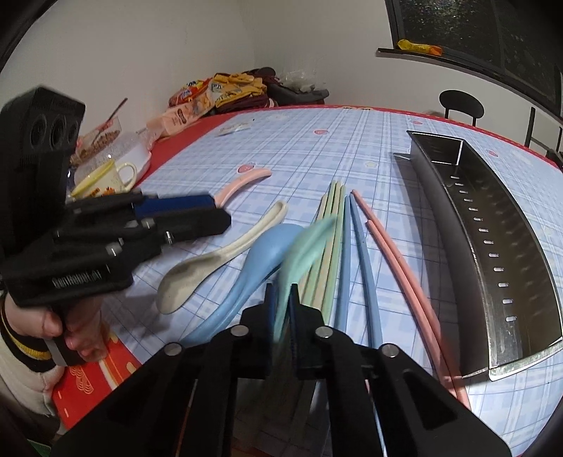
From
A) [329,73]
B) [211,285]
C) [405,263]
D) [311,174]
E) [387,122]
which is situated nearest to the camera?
[405,263]

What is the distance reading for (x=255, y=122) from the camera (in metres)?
0.471

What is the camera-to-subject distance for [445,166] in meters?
0.225

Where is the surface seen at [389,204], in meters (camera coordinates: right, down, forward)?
(0.109, -0.029, 0.194)

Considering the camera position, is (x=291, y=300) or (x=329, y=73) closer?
(x=291, y=300)

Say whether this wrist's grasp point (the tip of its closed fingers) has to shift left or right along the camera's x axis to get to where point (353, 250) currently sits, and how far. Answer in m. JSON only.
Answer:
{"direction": "right", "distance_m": 0.058}

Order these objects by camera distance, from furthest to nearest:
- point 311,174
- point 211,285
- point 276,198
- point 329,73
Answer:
1. point 329,73
2. point 311,174
3. point 276,198
4. point 211,285

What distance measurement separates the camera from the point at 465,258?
0.102m

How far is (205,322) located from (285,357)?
0.204 ft

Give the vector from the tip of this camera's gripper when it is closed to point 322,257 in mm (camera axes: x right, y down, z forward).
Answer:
(31, -19, 33)

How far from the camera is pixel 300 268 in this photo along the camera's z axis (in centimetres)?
15.4

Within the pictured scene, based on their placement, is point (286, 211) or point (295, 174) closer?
point (286, 211)

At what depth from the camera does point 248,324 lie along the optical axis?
0.088m

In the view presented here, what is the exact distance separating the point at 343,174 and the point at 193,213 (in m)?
0.187

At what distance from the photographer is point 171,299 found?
0.157 meters

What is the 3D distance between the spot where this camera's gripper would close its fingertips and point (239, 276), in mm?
48

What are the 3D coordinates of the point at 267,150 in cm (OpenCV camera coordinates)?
(-2.0, -13.3, 33.0)

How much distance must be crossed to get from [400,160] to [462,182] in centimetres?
9.3

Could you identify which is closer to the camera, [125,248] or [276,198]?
[125,248]

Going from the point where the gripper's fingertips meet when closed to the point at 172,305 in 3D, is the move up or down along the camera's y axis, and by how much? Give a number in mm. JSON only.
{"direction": "down", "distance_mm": 22}

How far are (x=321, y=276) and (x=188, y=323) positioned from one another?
0.348 feet

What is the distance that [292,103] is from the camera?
87.8 centimetres

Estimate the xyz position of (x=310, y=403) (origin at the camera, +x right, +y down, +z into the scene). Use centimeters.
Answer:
(1.7, 9.6, 9.4)

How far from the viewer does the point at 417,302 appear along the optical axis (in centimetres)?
11.8

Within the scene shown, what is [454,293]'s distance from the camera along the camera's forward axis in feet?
0.378

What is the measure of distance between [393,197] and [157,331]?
9.92 inches

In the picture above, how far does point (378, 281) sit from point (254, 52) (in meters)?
1.429
